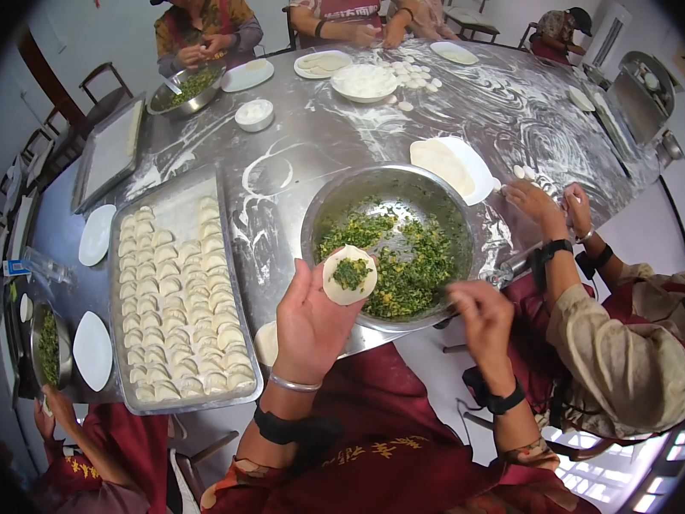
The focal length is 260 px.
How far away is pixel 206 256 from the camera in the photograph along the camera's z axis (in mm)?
454

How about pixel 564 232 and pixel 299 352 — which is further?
pixel 564 232

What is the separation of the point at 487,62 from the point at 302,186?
39.53 inches

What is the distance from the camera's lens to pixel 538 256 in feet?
1.262

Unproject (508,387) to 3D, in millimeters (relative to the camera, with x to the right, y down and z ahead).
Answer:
(210, 167, 256)

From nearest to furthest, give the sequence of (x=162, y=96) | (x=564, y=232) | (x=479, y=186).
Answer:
(x=564, y=232)
(x=479, y=186)
(x=162, y=96)

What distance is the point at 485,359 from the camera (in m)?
0.263

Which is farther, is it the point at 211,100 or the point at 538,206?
the point at 211,100

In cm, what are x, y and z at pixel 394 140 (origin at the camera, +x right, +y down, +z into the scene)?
(12.1, -27.4, 56.9)

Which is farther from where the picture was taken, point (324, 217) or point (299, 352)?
point (324, 217)

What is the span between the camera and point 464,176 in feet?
1.687

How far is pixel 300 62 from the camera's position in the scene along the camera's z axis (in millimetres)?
693

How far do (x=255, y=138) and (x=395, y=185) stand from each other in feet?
1.229

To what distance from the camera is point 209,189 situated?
20.79 inches

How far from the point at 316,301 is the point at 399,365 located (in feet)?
1.016

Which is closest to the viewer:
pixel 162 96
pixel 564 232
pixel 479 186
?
pixel 564 232

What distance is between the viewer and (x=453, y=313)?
343 mm

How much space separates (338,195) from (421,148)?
235 millimetres

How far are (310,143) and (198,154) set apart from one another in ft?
1.005

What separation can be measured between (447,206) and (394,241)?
0.118m

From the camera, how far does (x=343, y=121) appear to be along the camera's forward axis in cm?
59.5

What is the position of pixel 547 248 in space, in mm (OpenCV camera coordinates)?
(351, -13, 349)

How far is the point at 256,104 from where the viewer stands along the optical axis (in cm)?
57.2
